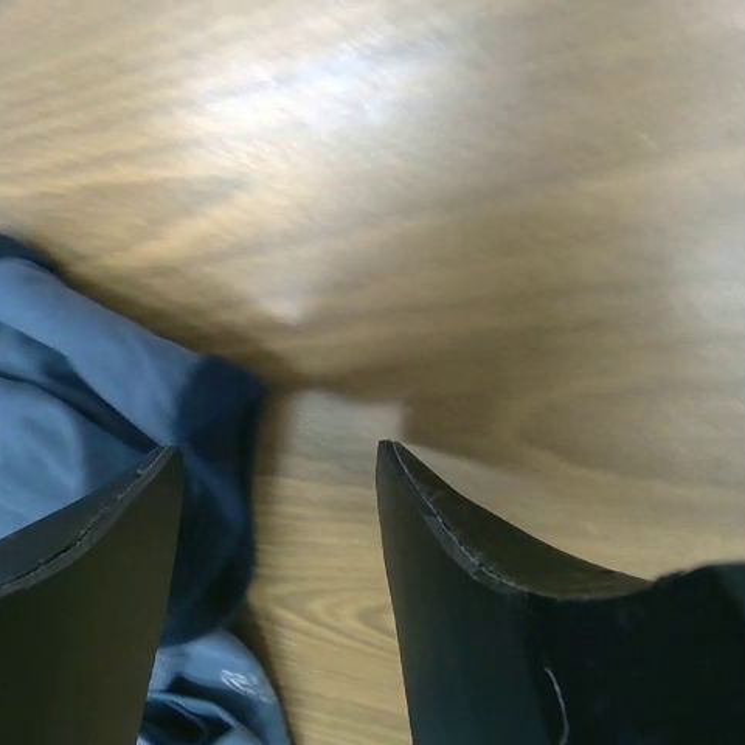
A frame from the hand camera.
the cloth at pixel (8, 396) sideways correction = left 8.2 centimeters
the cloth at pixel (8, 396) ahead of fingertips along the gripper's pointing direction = 3.3 centimeters
